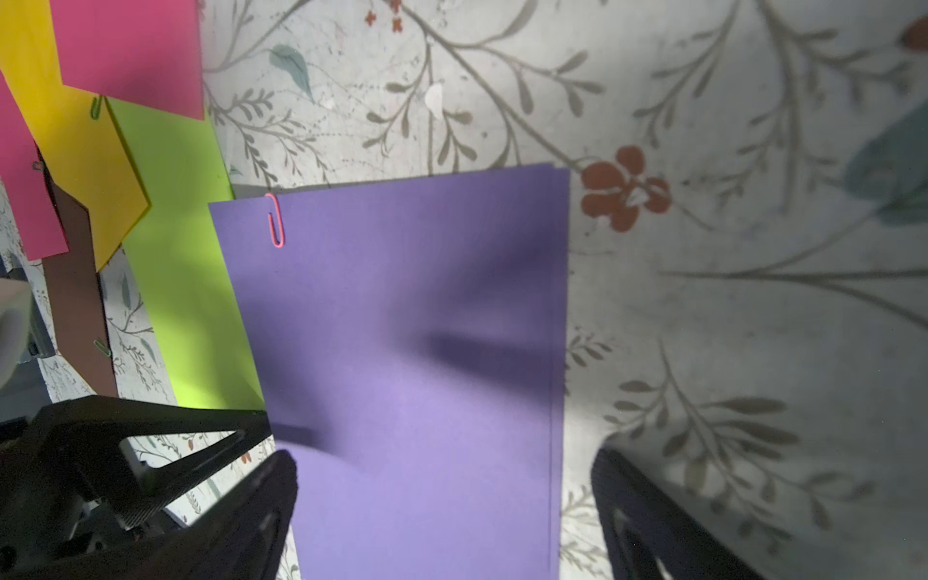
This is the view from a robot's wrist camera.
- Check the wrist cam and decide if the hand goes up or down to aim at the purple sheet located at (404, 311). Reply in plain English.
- The gripper should go up.
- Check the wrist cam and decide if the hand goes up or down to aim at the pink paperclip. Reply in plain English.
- The gripper should go up.
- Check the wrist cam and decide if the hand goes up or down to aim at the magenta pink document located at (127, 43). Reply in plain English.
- The gripper should go up.
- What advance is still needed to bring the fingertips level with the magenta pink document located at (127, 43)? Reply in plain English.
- 13.9 cm in the pointing direction.
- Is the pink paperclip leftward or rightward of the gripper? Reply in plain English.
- It's left for the pink paperclip.
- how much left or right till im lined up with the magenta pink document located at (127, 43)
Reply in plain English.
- My estimate is 16.9 cm to the left.
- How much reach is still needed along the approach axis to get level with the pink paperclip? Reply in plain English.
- The pink paperclip: 7.7 cm.
